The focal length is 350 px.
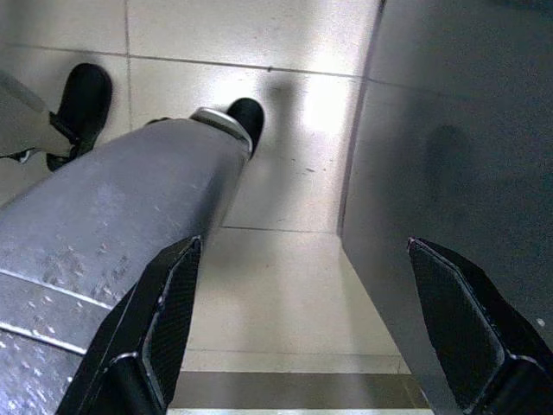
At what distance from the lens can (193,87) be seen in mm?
577

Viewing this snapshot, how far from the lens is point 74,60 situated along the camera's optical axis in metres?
0.559

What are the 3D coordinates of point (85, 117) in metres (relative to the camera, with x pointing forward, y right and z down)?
(0.539, -0.295, -0.133)

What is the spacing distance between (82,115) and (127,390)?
56.6cm

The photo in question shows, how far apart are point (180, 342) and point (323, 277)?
2.114 ft

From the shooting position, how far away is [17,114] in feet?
1.176

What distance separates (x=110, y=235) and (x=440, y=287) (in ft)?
0.330

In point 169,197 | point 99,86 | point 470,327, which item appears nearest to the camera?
point 470,327

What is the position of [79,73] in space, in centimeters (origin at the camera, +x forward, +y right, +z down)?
(54.1, -30.6, -20.2)

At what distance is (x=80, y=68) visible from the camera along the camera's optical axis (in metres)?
0.543

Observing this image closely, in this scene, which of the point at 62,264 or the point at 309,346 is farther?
the point at 309,346

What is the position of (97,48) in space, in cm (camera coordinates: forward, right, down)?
(55.3, -28.5, -24.5)

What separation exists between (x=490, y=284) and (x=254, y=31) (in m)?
0.577

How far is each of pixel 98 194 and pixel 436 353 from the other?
11.9cm

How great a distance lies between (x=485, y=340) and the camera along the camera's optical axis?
74 millimetres

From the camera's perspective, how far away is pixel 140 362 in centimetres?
6.8

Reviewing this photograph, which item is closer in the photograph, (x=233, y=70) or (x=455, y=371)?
(x=455, y=371)

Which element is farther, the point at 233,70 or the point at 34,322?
the point at 233,70

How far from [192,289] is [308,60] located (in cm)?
56.0

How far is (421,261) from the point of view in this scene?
108mm

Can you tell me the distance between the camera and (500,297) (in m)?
0.081

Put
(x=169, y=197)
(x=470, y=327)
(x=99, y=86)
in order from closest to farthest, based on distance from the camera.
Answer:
1. (x=470, y=327)
2. (x=169, y=197)
3. (x=99, y=86)

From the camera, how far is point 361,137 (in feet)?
1.968
